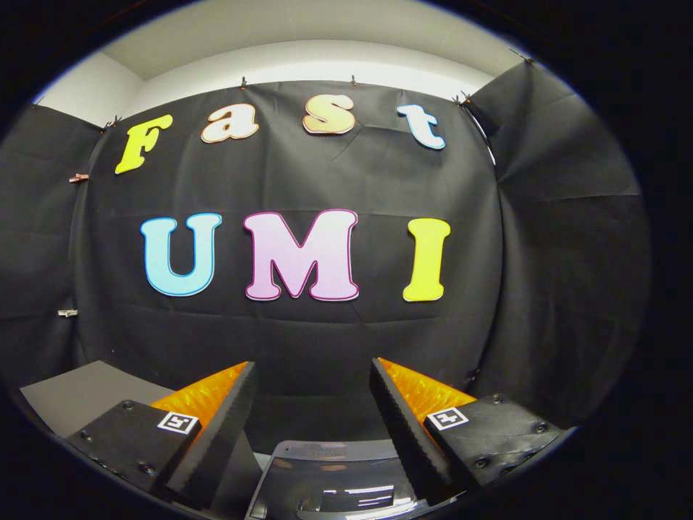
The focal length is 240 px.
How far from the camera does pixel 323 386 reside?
0.686 metres

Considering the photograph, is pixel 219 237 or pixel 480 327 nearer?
pixel 219 237

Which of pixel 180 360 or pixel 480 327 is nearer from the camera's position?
pixel 180 360

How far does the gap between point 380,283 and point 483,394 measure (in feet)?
2.358

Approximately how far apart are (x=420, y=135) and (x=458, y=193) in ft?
0.990

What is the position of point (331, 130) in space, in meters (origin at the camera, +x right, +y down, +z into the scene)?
(-0.035, -0.537, 0.735)

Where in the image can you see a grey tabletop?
(77, 393)

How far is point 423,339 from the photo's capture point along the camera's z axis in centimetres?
73.6

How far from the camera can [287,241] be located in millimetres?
698

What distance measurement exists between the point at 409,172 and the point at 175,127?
964 mm

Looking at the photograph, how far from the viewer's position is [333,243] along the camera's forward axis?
2.345 feet

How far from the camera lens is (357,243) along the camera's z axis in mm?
724

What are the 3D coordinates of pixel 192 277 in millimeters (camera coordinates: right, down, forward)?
(-498, 63, 652)

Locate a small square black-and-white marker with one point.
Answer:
(179, 422)

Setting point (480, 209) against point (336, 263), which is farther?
point (480, 209)

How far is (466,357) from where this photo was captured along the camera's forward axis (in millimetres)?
755

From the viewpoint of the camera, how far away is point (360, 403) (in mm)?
695

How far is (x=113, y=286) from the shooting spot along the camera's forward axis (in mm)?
591

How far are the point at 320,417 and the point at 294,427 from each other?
0.398 feet
